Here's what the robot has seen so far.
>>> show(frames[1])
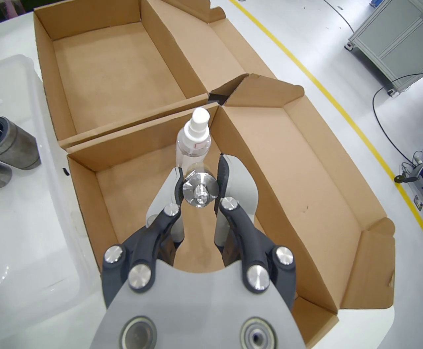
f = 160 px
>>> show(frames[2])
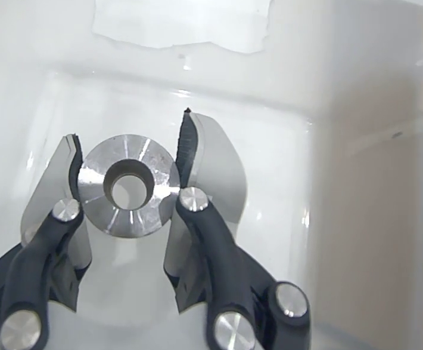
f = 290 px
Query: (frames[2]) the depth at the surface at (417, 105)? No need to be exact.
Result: Roughly 13 cm.
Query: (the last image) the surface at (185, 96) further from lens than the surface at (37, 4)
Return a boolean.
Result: True
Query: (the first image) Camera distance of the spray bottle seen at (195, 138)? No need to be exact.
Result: Roughly 16 cm.
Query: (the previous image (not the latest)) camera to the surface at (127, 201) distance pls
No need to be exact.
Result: Roughly 24 cm.
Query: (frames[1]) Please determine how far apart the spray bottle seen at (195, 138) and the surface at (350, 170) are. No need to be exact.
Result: Roughly 36 cm.
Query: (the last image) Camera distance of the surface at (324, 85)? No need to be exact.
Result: Roughly 17 cm.
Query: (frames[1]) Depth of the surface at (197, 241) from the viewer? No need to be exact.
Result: Roughly 24 cm.
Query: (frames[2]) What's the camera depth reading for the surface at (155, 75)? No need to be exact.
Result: Roughly 17 cm.
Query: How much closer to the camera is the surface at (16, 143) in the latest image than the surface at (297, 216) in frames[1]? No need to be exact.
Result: 7 cm.
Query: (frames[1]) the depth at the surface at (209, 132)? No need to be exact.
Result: Roughly 30 cm.
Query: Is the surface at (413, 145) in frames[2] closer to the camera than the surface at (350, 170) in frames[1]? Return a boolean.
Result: True
